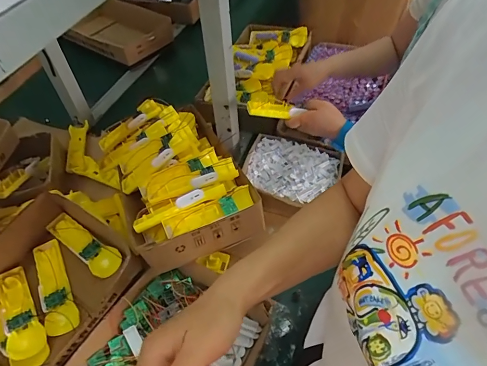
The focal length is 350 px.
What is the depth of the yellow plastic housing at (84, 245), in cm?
62.9
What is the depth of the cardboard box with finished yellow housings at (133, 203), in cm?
71.7
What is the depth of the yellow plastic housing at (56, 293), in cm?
59.7
